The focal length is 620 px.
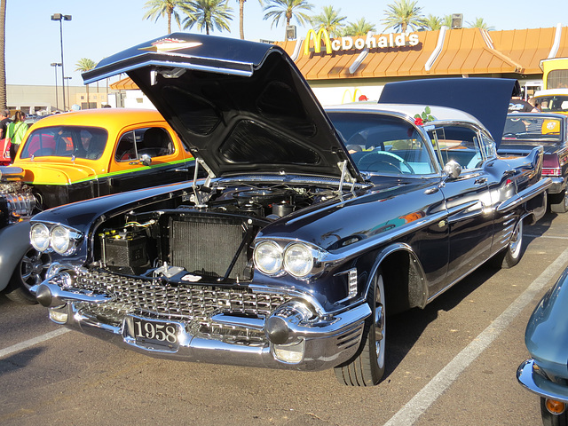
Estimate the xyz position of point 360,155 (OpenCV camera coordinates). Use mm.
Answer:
(583, -435, 4680)

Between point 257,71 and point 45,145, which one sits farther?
point 45,145

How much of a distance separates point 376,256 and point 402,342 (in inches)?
42.9

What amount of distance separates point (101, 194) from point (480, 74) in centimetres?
2254

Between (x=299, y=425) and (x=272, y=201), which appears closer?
(x=299, y=425)

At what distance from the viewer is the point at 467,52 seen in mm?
26312

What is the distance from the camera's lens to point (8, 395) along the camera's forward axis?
3557 millimetres

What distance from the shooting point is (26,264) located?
5430 millimetres

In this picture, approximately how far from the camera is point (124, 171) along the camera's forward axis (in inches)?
273

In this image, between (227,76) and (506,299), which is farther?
(506,299)

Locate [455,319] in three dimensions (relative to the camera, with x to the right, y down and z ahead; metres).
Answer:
(1.31, 0.82, 4.70)

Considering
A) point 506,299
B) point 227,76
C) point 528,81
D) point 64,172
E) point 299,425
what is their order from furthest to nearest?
point 528,81 > point 64,172 > point 506,299 > point 227,76 > point 299,425

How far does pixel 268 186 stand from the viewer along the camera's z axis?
464 centimetres

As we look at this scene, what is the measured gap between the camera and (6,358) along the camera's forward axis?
13.6 ft

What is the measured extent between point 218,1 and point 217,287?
37535mm

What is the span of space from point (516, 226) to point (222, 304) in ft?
12.3

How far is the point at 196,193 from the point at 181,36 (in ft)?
4.97

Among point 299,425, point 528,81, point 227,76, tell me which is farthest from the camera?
point 528,81

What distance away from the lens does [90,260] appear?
3.84m

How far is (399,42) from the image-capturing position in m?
27.8

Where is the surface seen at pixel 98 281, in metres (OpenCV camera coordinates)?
(-1.10, 0.41, 3.66)

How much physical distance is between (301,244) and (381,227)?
635 millimetres

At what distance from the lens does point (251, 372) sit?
12.5 ft
